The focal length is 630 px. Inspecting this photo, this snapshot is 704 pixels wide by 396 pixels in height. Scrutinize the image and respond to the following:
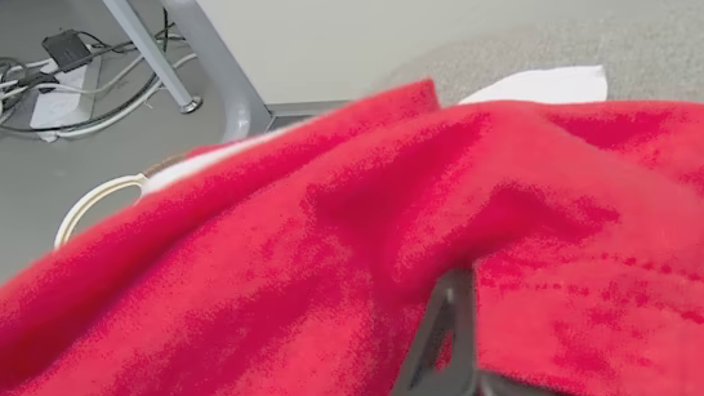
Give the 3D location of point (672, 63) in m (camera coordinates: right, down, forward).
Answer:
(0.120, -0.052, 0.224)

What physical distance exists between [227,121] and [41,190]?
451 millimetres

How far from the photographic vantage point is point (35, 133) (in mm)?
1304

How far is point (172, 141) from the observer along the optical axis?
43.69 inches

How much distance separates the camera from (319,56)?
793 mm

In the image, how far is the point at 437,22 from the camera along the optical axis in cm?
68.5

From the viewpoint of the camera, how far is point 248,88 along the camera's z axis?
2.875 feet

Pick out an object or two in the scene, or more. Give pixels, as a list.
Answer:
- garment (185, 369)

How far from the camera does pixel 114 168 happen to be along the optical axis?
112.2 centimetres

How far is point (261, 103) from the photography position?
2.947ft

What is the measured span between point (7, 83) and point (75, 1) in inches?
17.81

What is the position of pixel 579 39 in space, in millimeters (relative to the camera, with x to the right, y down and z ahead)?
(96, -68, 262)

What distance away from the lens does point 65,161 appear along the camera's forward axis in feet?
3.95
